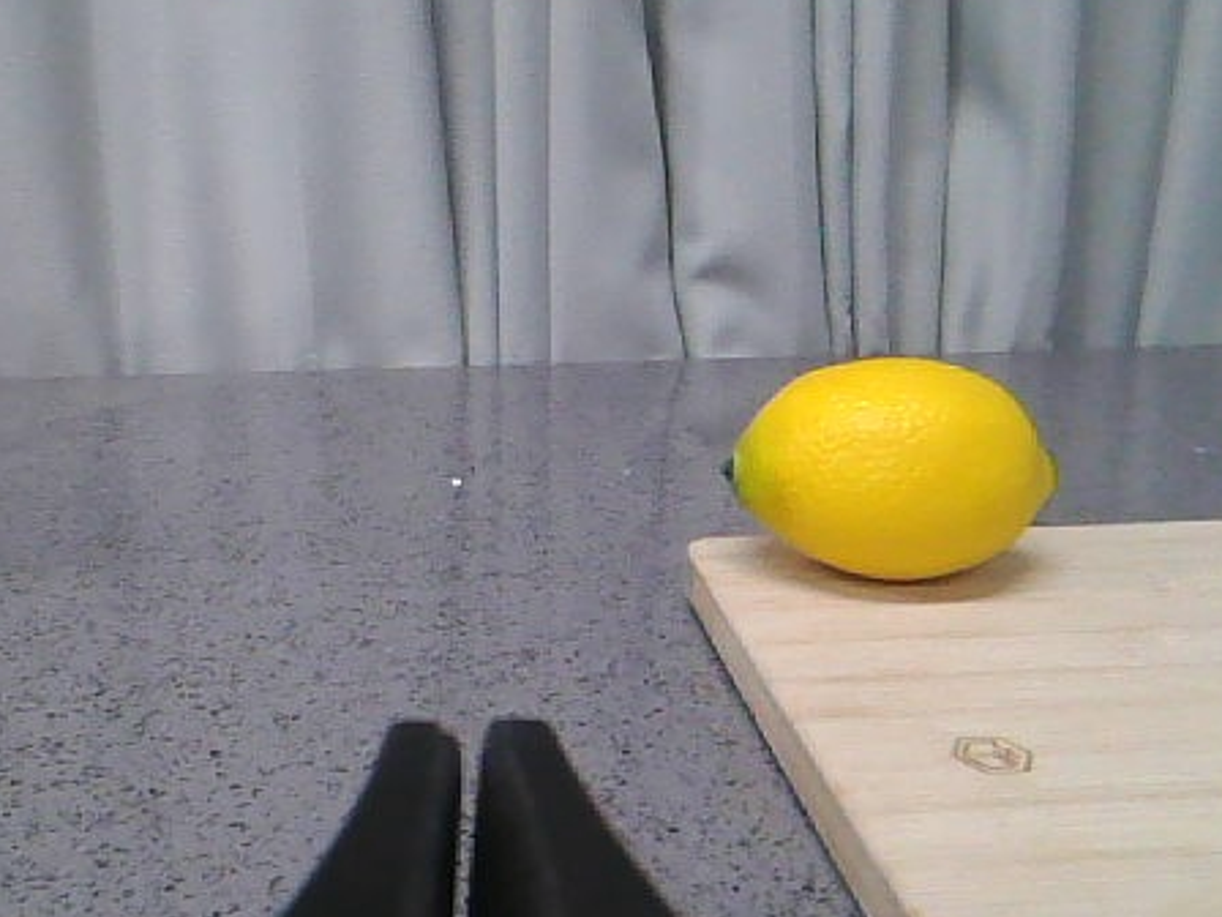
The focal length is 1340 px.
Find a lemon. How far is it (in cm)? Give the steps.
Position in the image: (896, 465)
Endpoints: (788, 385), (1008, 551)
Apparent size = √((1008 − 788)² + (551 − 385)²) = 276 px
True size ≈ 7.6 cm
Depth = focal length × true size / apparent size = 1340 × 7.6 / 276 = 36.9 cm
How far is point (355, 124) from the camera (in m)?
0.703
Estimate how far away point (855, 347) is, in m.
0.750
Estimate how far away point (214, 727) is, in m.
0.358
